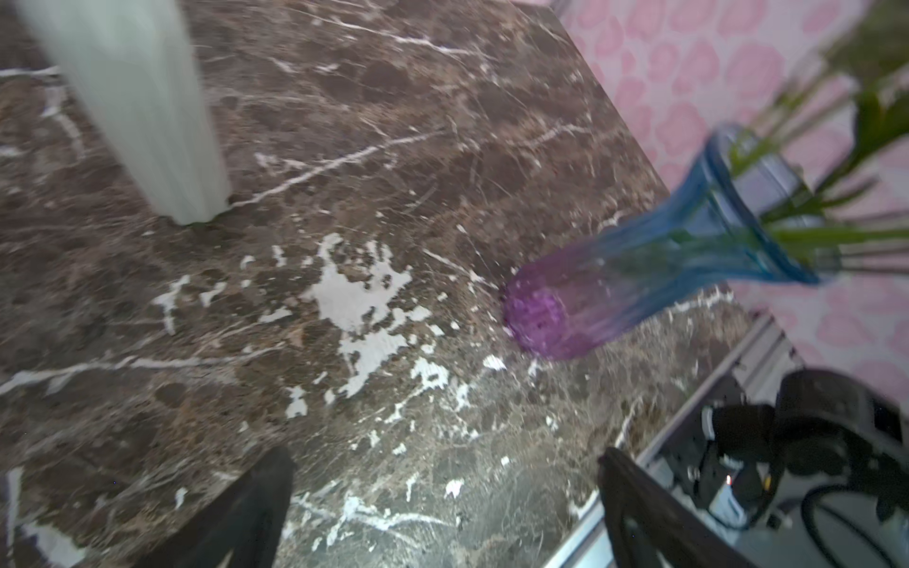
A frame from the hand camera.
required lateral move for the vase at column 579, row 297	Right
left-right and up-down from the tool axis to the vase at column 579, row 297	11 cm to the right, 4 cm down
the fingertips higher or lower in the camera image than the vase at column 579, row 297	Lower
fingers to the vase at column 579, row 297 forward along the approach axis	17 cm
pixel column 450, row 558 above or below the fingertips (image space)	Below
